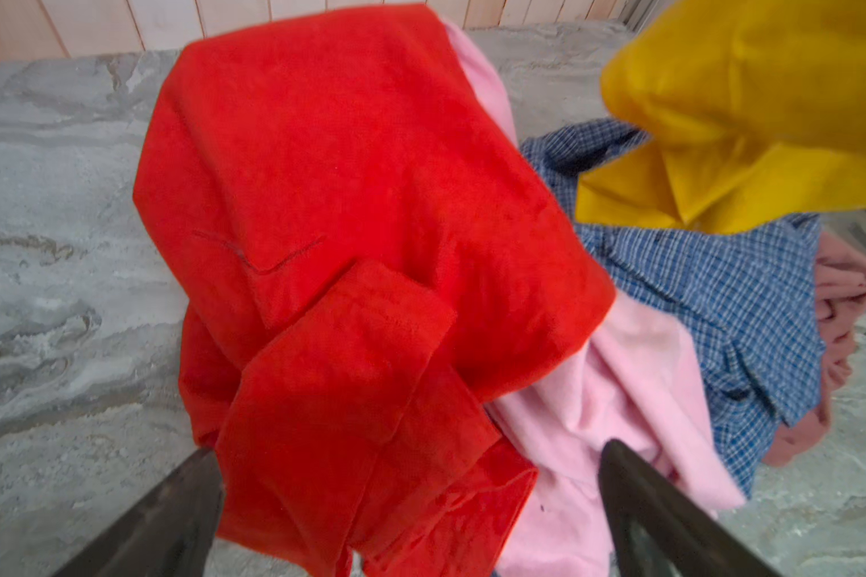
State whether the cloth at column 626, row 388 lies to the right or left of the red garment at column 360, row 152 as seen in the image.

right

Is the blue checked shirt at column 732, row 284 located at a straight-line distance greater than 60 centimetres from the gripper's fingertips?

No

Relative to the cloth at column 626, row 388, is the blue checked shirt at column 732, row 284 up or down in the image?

up

